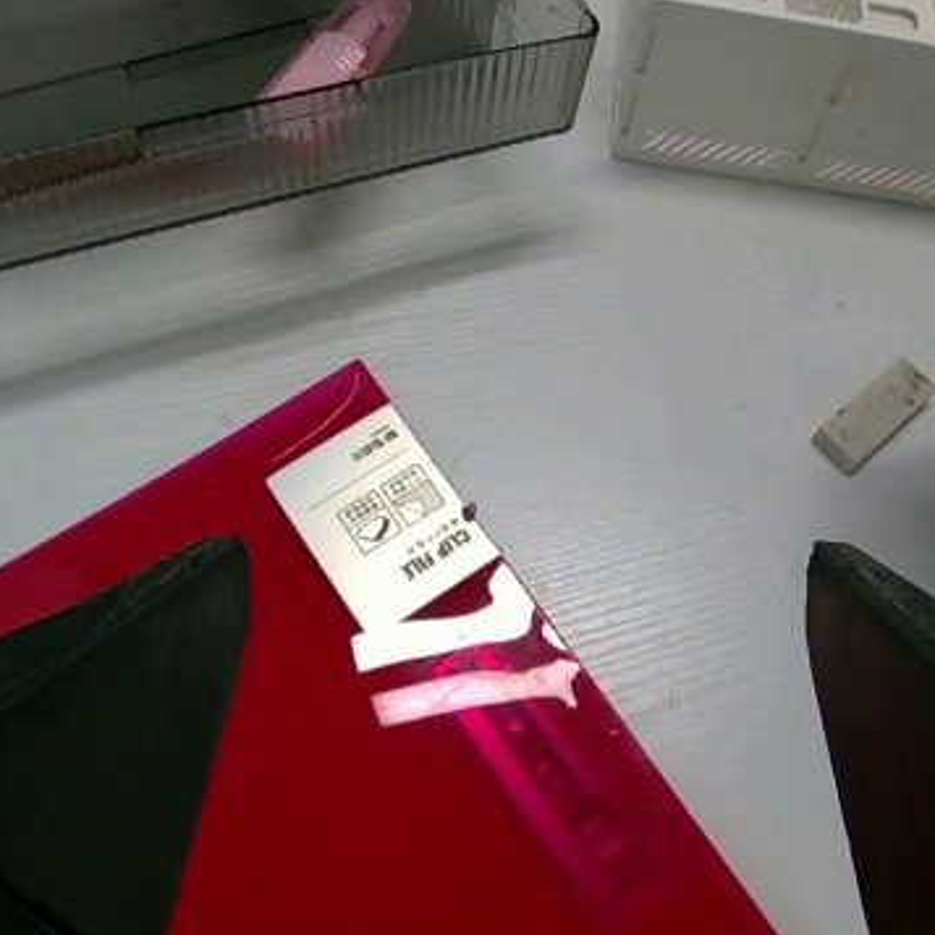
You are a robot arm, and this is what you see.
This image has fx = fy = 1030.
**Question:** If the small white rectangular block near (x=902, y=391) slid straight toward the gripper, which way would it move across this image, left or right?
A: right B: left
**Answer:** B: left

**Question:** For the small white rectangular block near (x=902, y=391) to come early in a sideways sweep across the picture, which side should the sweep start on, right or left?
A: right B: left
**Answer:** A: right

